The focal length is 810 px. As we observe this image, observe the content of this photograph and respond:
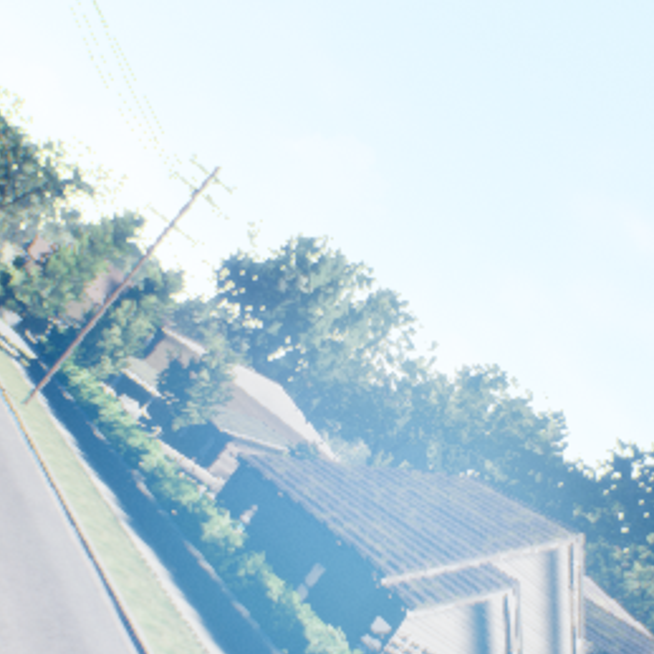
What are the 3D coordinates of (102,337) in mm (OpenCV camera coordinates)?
(-12059, 904, 46134)

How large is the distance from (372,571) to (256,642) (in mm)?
3982

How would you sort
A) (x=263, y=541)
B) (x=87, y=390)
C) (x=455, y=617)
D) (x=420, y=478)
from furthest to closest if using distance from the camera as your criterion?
(x=87, y=390) → (x=420, y=478) → (x=263, y=541) → (x=455, y=617)

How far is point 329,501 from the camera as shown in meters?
25.4

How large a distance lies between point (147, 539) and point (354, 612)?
22.1ft

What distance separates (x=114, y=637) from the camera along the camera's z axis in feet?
46.7

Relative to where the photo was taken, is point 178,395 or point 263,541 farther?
point 178,395

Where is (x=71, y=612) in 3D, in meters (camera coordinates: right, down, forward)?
(-4.37, 5.03, 14.06)

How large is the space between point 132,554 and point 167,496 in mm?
5837

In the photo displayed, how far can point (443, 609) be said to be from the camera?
19874mm

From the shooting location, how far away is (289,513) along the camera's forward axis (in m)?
25.7

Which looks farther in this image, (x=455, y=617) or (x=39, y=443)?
(x=39, y=443)

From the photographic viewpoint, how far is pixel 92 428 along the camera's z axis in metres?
33.5

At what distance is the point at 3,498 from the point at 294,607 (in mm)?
6850

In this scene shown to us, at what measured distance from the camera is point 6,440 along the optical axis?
24196 mm

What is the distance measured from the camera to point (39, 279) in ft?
237

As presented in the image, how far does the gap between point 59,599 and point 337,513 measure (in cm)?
1138

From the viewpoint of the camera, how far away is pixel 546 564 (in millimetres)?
23674

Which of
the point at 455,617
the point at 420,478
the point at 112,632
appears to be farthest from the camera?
the point at 420,478

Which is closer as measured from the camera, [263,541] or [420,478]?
[263,541]

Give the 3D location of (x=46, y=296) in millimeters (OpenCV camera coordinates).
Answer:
(-23319, -1978, 72259)

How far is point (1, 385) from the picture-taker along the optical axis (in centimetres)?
3302

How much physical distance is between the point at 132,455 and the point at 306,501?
8.41m
